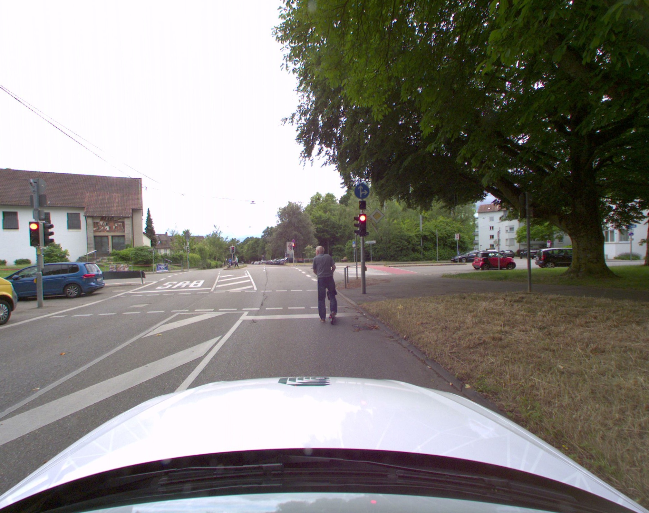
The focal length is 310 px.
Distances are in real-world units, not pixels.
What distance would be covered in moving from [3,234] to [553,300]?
5327 cm

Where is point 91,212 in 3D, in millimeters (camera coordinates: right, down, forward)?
(-30848, -5651, 38841)

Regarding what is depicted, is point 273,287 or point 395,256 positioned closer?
point 273,287

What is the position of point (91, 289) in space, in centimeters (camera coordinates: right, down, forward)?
(-1067, 148, 1339)

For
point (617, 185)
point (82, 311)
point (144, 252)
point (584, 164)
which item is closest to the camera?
point (82, 311)

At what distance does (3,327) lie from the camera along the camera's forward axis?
718 cm

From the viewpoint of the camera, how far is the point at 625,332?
180 inches

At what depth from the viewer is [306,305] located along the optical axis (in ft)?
32.9

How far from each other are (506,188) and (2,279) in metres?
17.1

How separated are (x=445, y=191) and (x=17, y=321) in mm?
17256

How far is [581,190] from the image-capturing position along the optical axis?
42.1 feet

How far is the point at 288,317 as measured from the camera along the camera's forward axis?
26.1 ft

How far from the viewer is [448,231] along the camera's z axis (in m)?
44.5

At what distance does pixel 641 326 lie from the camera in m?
4.75

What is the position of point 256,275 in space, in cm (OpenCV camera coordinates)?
(-517, 143, 2298)

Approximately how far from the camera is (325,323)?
7.43m

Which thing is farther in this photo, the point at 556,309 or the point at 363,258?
the point at 363,258

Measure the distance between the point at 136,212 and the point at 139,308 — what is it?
40.5 metres

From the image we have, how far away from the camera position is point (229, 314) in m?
8.47

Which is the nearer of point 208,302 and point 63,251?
point 208,302

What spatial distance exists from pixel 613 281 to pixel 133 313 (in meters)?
15.5

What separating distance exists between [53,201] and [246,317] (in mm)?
45811

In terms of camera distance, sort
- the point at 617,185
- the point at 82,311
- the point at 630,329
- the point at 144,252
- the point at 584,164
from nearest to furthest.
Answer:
the point at 630,329 → the point at 82,311 → the point at 584,164 → the point at 617,185 → the point at 144,252
